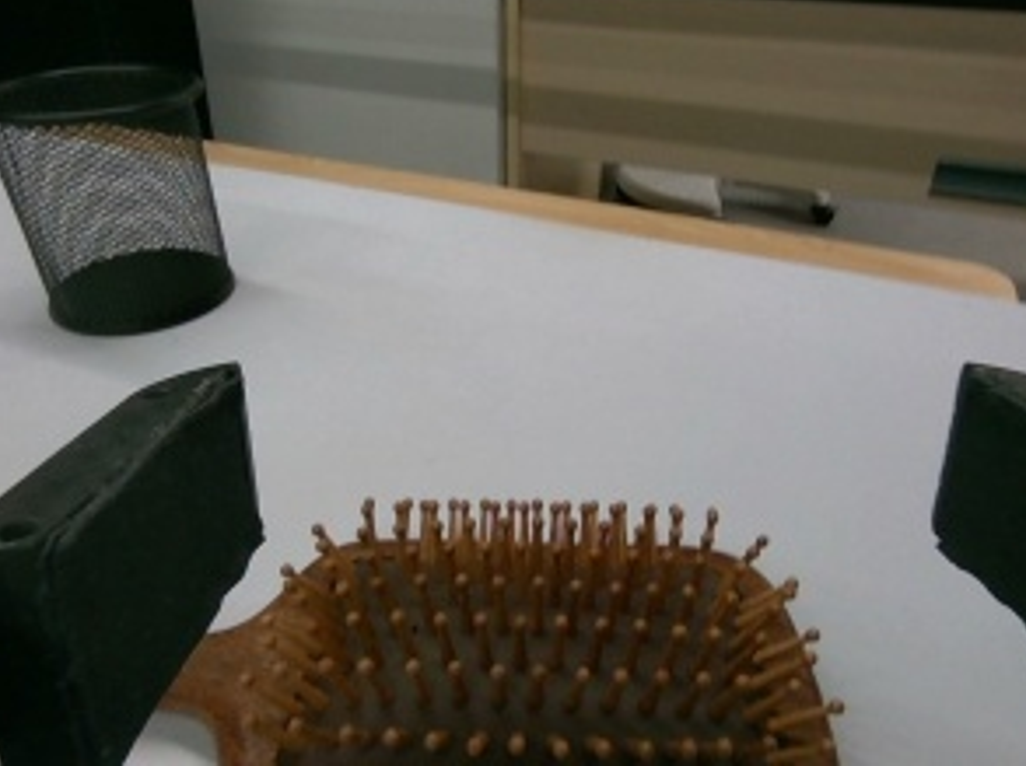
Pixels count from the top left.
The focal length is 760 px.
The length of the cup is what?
About 128 mm.
